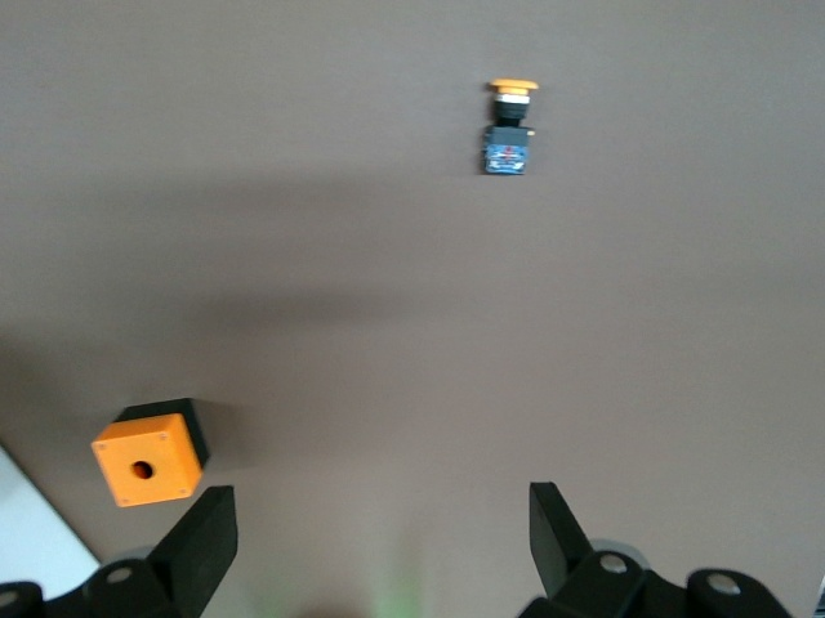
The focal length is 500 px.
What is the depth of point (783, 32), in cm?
43.4
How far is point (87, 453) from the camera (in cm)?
53.9
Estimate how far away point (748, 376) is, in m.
0.55
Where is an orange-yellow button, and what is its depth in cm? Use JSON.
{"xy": [147, 457], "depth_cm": 47.3}
